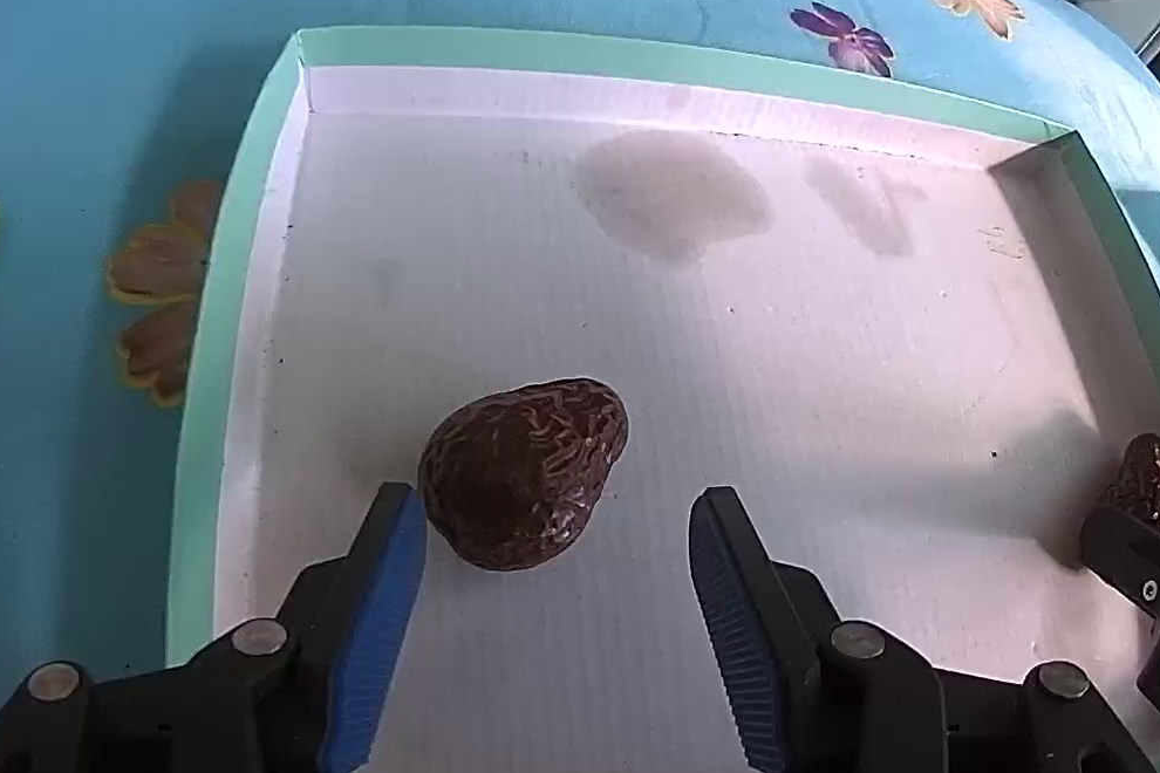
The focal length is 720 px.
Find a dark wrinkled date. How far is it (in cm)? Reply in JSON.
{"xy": [514, 467], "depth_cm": 12.9}
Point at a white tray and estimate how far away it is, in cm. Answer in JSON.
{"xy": [886, 325], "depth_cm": 19.5}
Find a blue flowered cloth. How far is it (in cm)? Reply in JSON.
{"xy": [91, 55], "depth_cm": 20.6}
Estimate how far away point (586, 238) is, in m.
0.193
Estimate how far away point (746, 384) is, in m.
0.178
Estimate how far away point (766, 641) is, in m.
0.076
